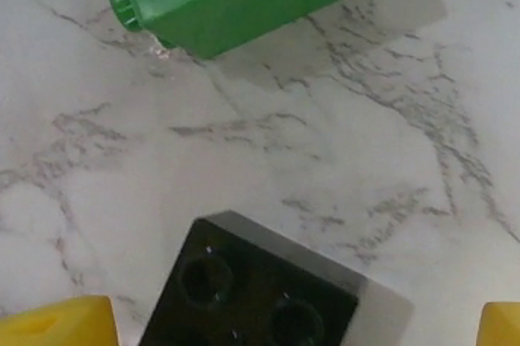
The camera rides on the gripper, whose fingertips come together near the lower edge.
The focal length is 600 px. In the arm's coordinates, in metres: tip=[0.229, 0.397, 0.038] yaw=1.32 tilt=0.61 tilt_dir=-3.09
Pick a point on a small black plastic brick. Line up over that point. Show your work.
Small black plastic brick: pixel (253, 312)
Where the gripper would land: (302, 326)
Error right in the image ~ -0.009 m
Error up in the image ~ 0.002 m
Image right, in the arm's axes = (cos(yaw), sin(yaw)) = (cos(1.32), sin(1.32)) = (0.248, 0.969)
Image up, in the arm's axes = (-sin(yaw), cos(yaw)) = (-0.969, 0.248)
Move = error right * image right + error up * image up = -0.009 * (0.248, 0.969) + 0.002 * (-0.969, 0.248) = (-0.004, -0.008) m
Target = tip + move = (0.229, 0.397) + (-0.004, -0.008) = (0.225, 0.389) m
Distance to move = sqrt((-0.004)**2 + (-0.008)**2) = 0.009 m
Lined up already (within 0.02 m)? 0.009 < 0.02, so yes
